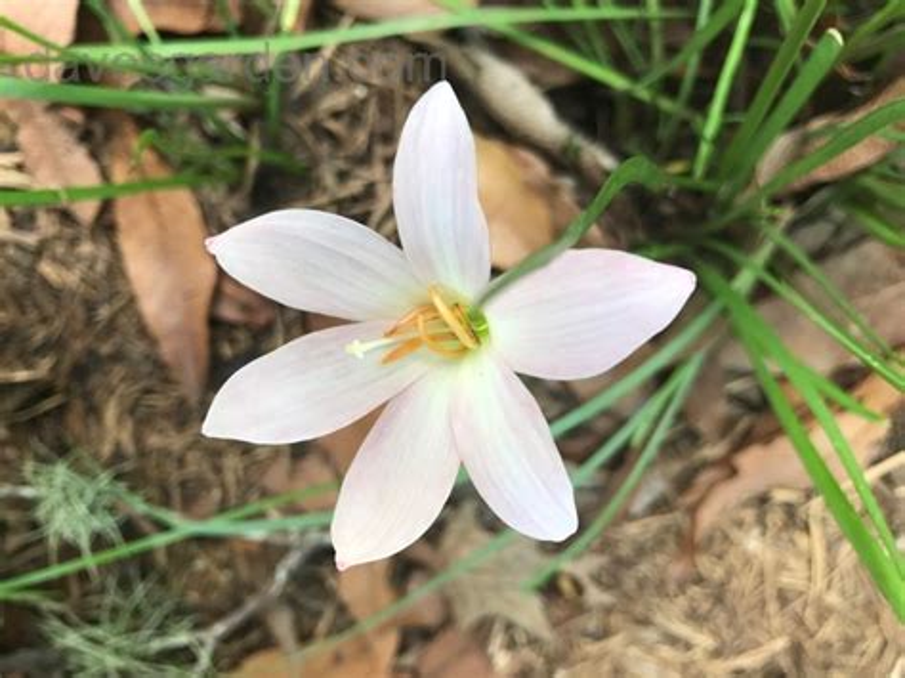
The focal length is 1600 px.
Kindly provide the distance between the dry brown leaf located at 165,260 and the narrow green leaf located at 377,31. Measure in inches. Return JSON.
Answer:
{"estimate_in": 2.7}
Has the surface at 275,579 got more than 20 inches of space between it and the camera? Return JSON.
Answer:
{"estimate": false}
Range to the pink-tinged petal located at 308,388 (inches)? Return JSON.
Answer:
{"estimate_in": 9.6}
